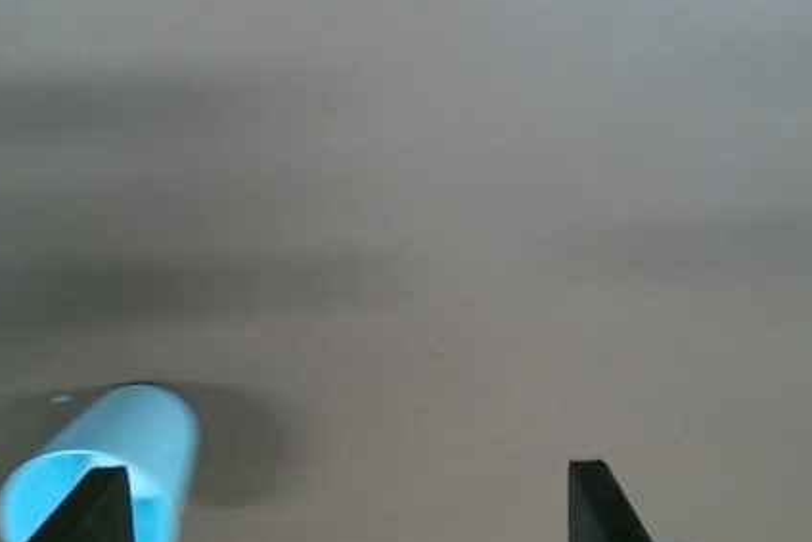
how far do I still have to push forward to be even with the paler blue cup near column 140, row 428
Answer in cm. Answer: 18.3
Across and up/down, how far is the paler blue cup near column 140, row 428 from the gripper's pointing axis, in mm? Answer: 113 left; 70 down
